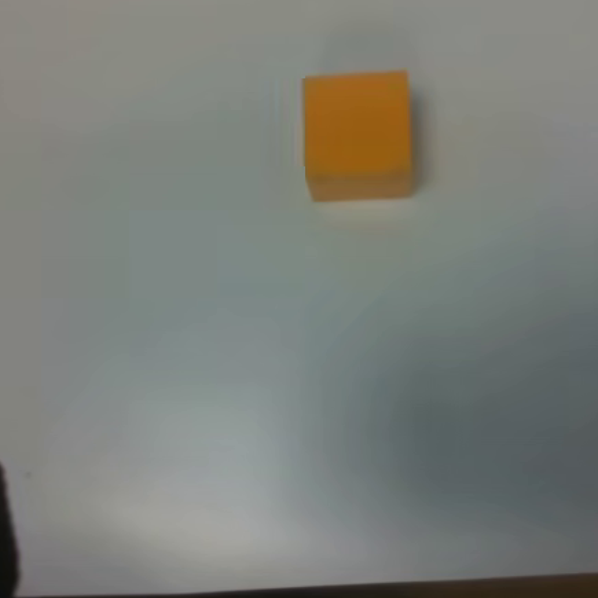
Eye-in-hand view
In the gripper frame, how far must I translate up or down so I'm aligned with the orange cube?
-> 0.7 cm up
